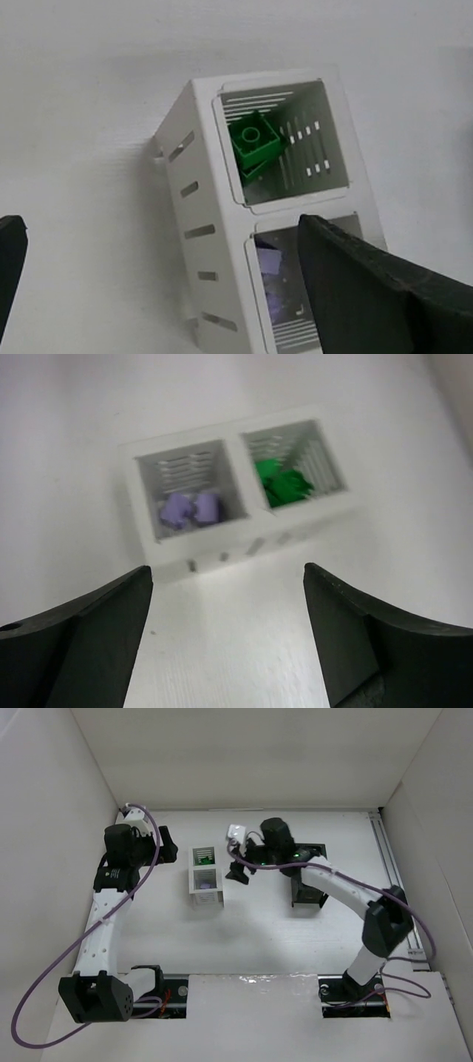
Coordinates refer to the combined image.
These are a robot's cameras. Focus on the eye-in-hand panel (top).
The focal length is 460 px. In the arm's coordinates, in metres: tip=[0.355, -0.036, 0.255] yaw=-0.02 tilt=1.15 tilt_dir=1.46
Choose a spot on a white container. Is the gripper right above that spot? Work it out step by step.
White container: pixel (202, 226)
Where the gripper would land: (109, 264)
Error right in the picture ≈ 0.058 m
Error up in the picture ≈ 0.021 m
Picture right, in the arm's axes = (cos(yaw), sin(yaw)) = (cos(-0.02), sin(-0.02)) = (1.000, -0.020)
Picture up, in the arm's axes = (-sin(yaw), cos(yaw)) = (0.020, 1.000)
Move = error right × picture right + error up × picture up = 0.058 × (1.000, -0.020) + 0.021 × (0.020, 1.000) = (0.058, 0.020) m
New position = tip + move = (0.355, -0.036) + (0.058, 0.020) = (0.413, -0.016) m
Distance to move = √(0.058² + 0.020²) = 0.061 m
Lined up (within 0.02 m)? 0.061 ≥ 0.02, so no
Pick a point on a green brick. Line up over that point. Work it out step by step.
Green brick: pixel (255, 139)
Where the gripper would land: (109, 264)
Error right in the picture ≈ 0.100 m
Error up in the picture ≈ 0.088 m
Picture right, in the arm's axes = (cos(yaw), sin(yaw)) = (cos(-0.02), sin(-0.02)) = (1.000, -0.020)
Picture up, in the arm's axes = (-sin(yaw), cos(yaw)) = (0.020, 1.000)
Move = error right × picture right + error up × picture up = 0.100 × (1.000, -0.020) + 0.088 × (0.020, 1.000) = (0.102, 0.086) m
New position = tip + move = (0.355, -0.036) + (0.102, 0.086) = (0.457, 0.050) m
Distance to move = √(0.102² + 0.086²) = 0.133 m
Lined up to begin with (within 0.02 m)? 0.133 ≥ 0.02, so no
